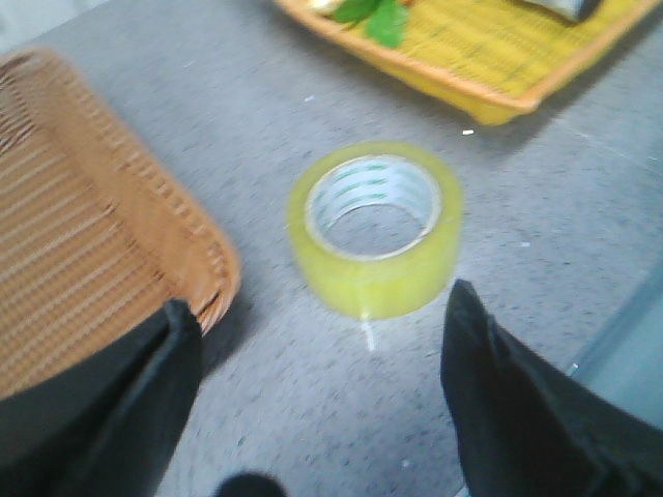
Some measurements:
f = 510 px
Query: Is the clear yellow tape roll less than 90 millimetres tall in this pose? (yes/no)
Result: yes
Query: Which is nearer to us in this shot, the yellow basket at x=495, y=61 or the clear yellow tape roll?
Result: the clear yellow tape roll
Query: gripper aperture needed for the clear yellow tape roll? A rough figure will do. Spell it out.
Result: one hundred two millimetres
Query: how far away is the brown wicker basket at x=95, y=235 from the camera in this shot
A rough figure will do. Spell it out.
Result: three hundred seventy-nine millimetres
